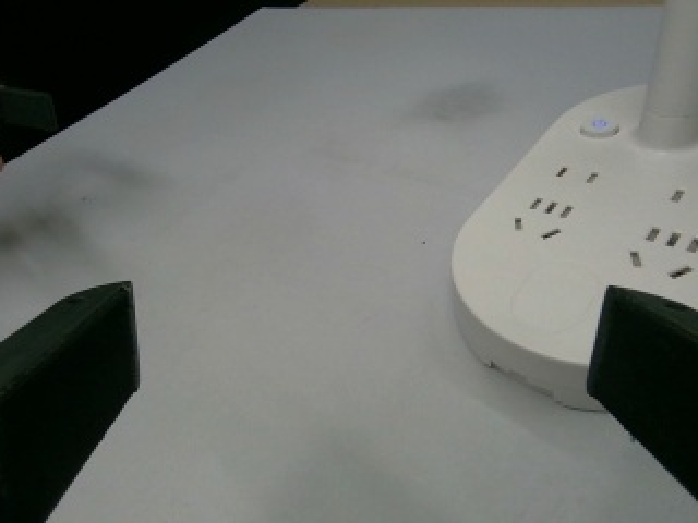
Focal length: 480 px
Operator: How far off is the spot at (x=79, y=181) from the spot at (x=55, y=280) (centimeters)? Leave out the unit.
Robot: 13.8
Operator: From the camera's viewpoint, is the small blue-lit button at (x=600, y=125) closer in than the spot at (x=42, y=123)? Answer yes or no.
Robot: Yes.
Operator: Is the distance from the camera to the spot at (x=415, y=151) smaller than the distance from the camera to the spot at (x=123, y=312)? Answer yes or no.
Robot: No.
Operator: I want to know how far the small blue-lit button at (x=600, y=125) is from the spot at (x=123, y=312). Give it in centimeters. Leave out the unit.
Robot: 22.9
